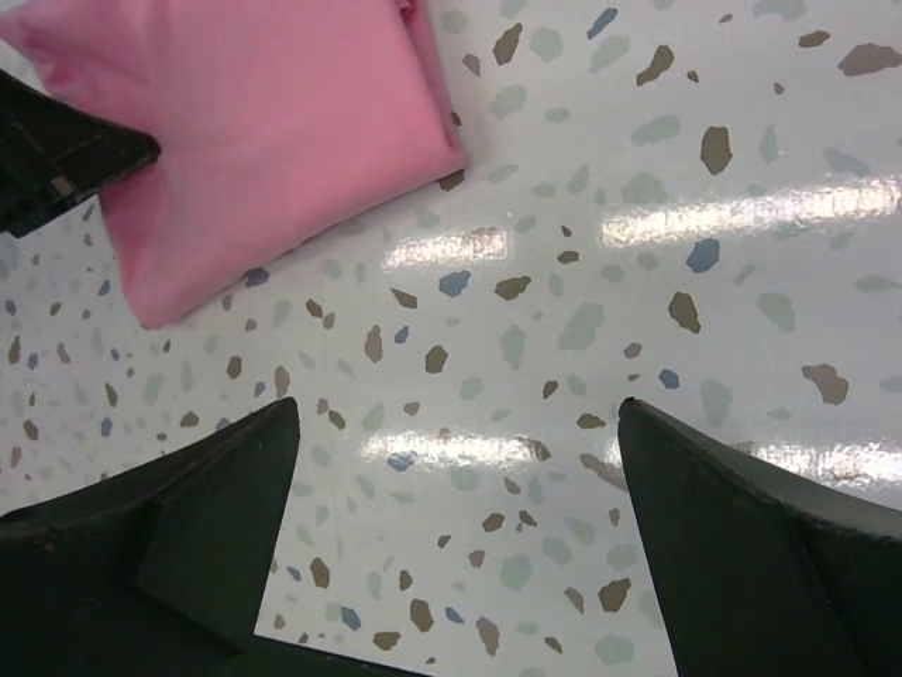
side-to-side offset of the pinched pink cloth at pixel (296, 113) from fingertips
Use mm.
left: 89 millimeters
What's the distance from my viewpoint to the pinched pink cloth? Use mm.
300 millimeters
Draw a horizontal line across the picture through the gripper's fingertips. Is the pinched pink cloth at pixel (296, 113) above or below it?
above
